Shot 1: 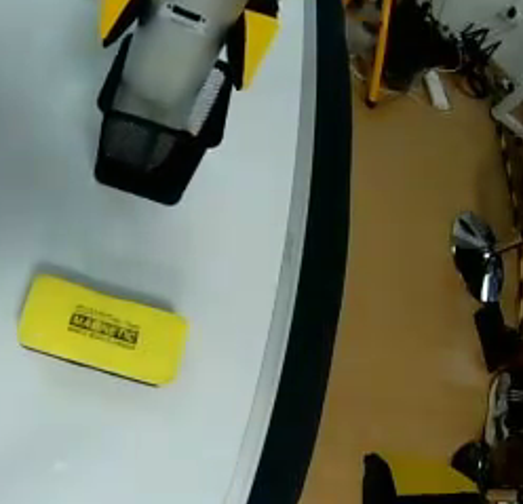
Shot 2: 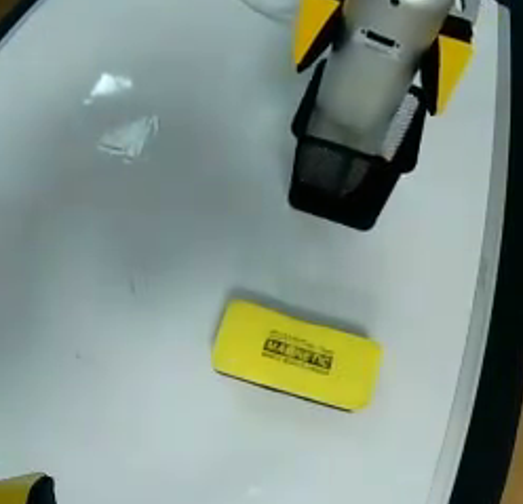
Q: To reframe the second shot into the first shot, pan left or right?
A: right
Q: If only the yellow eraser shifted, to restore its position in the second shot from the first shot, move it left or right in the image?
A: right
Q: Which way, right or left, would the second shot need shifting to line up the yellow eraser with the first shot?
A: left
